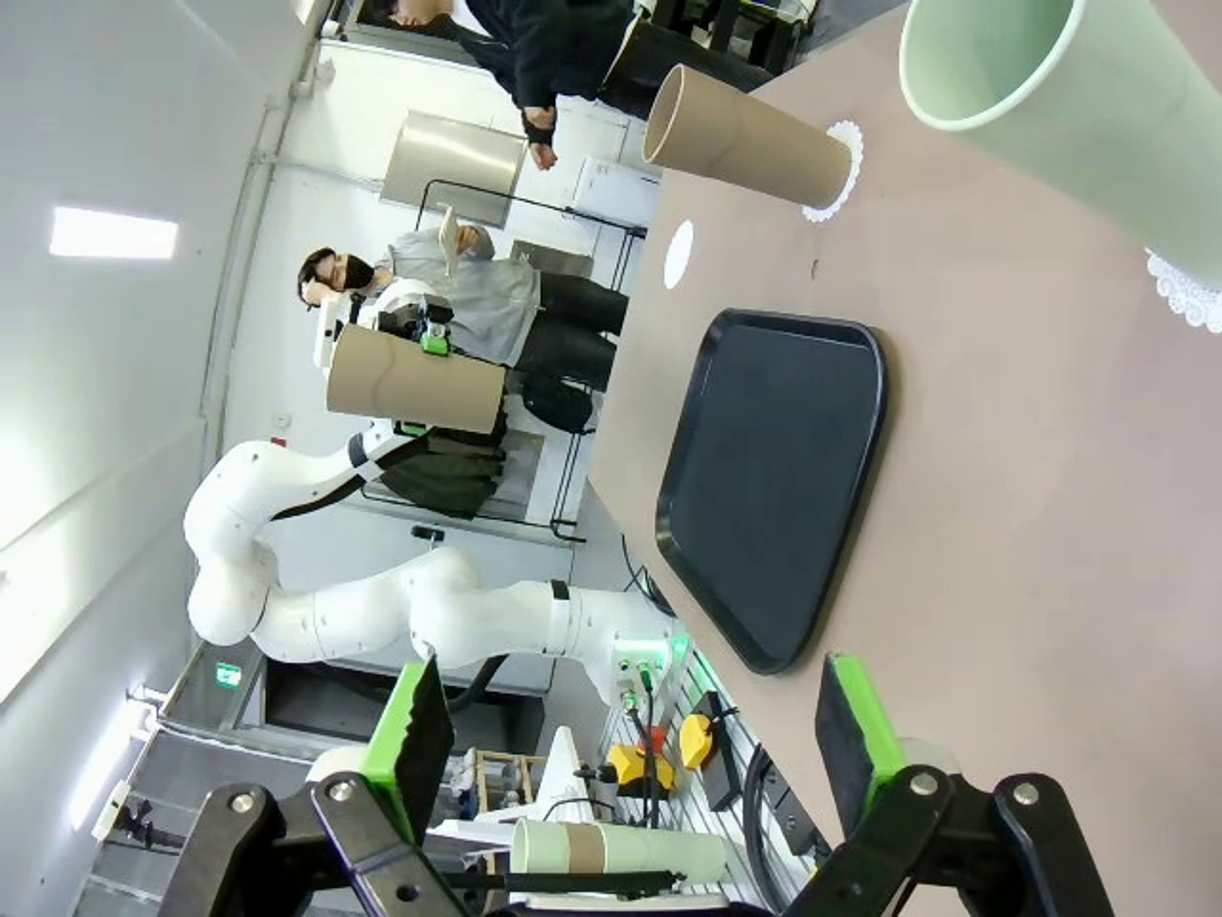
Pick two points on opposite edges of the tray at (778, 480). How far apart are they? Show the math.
Actual size: about 26.5 cm
Edges: (722, 633), (812, 317)
Size in pixels = sqrt((812 - 722)^2 + (633 - 317)^2) = 329 px
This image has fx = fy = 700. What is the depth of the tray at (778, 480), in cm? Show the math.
Distance = focal length * actual size / size in pixels = 700 * 26.5 / 329 = 56.4 cm
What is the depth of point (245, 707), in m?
4.267
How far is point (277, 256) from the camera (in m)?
3.741
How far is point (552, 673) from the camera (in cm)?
463.4
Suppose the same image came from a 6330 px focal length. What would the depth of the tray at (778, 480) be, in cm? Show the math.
Distance = focal length * actual size / size in pixels = 6330 * 26.5 / 329 = 509.9 cm
